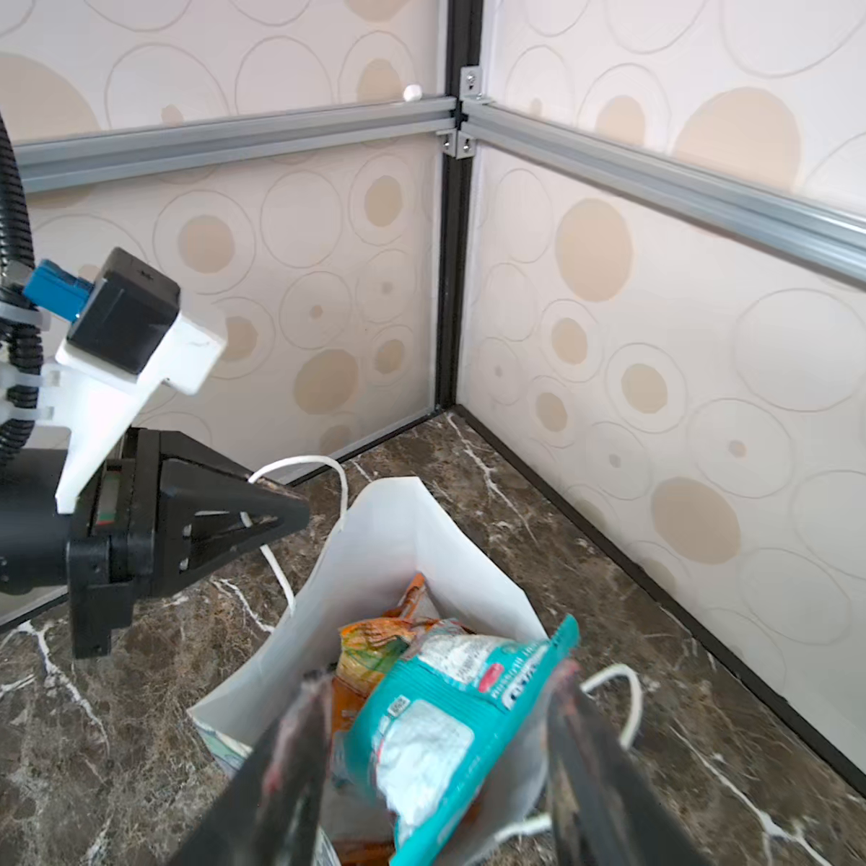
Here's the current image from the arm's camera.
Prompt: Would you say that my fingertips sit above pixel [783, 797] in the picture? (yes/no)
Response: Yes.

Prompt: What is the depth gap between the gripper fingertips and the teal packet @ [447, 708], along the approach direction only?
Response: Roughly 4.4 in ahead of the tips.

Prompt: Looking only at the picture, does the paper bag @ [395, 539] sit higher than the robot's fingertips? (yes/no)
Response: Yes.

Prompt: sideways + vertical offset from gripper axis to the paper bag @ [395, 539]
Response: Move 1.3 in left and 6.2 in down.

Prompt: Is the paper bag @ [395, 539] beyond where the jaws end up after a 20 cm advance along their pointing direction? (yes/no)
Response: Yes.

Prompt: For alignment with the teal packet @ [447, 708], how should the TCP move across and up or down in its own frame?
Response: You'd move 0.3 in right and 6.2 in down.

